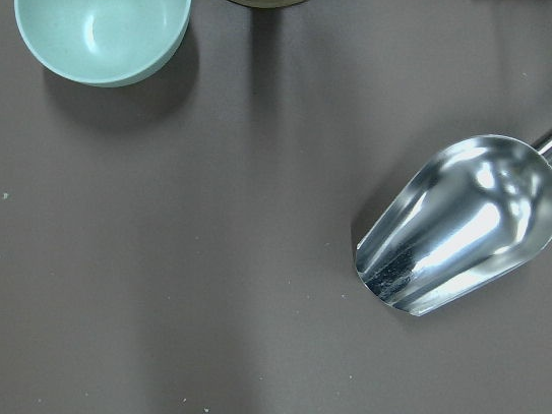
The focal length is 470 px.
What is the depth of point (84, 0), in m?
0.389
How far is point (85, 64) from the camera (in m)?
0.383
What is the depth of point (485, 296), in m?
0.362
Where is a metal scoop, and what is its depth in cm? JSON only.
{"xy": [455, 224], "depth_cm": 34.7}
